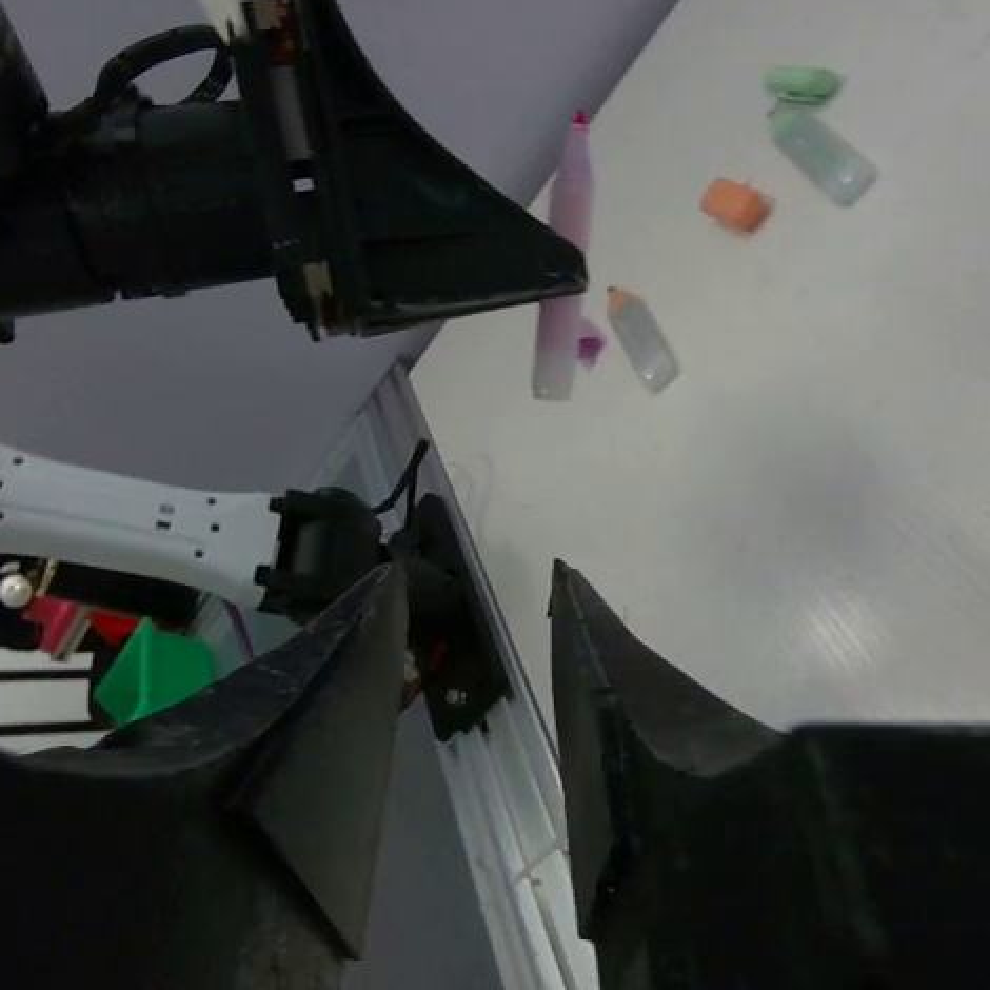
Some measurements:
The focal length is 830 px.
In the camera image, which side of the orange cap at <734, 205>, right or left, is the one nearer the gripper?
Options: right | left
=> left
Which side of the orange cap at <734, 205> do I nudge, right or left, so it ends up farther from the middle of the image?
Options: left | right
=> left
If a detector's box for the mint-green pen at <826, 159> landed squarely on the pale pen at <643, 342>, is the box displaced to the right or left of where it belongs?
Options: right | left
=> left
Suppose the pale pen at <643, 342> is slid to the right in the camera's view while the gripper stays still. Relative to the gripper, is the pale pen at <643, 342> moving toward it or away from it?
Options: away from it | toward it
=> away from it
